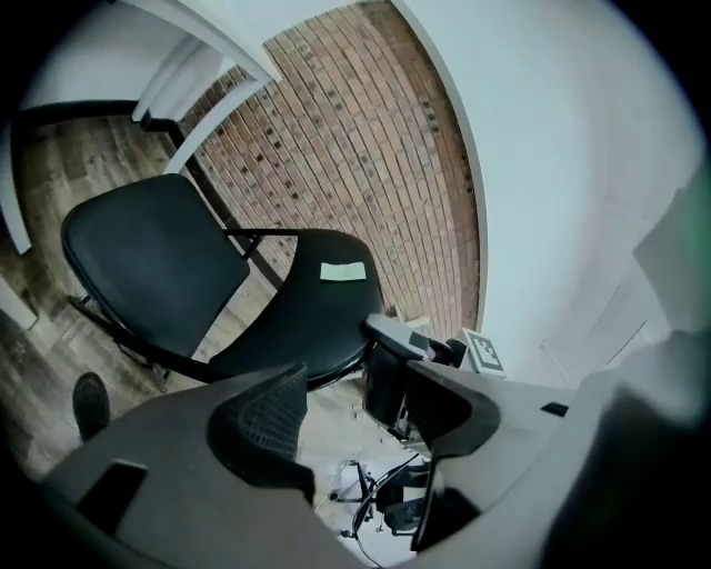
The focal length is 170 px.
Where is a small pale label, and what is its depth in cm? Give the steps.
Pixel: (341, 270)
Edges: (320, 272), (364, 271)
Size in the image = √((364 − 320)² + (272 − 271)²) = 44 px
True size ≈ 7.4 cm
Distance = focal length × true size / size in the image = 170 × 7.4 / 44 = 28.6 cm
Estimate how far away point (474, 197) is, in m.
0.788
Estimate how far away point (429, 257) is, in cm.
101.3
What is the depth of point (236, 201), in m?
0.775
